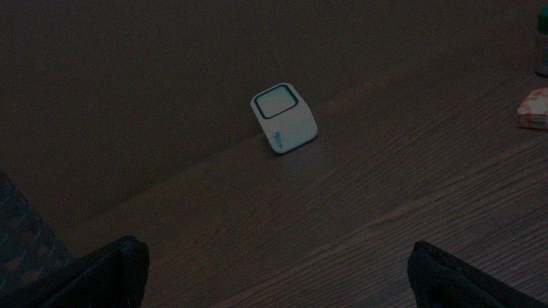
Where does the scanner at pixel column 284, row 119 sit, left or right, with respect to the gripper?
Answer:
Right.
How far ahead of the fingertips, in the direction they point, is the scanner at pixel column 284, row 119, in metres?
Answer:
0.384 m.
